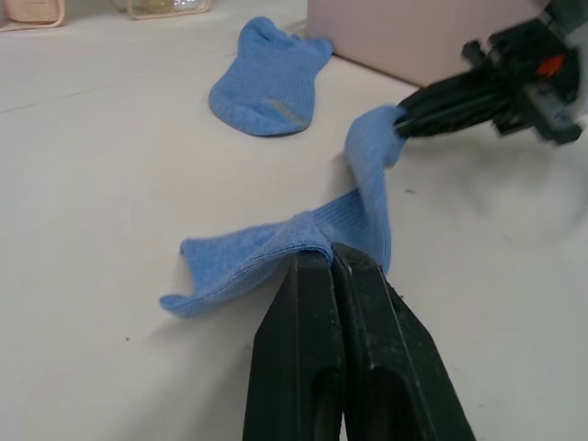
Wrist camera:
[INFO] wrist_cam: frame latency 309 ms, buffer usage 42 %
Say the depth of the spot at (256,360). I need it in mm.
Answer: approx. 62 mm
What is the distance between the spot at (382,87) and the spot at (360,121), measured point to point? I need it in mm.
Answer: approx. 140 mm
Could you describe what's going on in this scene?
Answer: Two dark robotic grippers are working with blue fabric on a pale tabletop. One gripper reaches in from the bottom and the other from the right, both at the same piece of cloth, while another blue piece lies further back. A pale pinkish object and some containers sit along the far edge.
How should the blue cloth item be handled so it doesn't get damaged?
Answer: Grip it gently, without yanking.
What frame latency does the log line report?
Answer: The log line reports a frame latency of 309 ms.
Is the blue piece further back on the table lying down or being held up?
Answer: Lying down on the table.
Please give distance of the spot at (526,107) from the stretched sock near (303,243). I need it in mm.
Answer: approx. 197 mm
Are the camera and the stretched sock near (303,243) separated by more than 36 mm?
Answer: yes
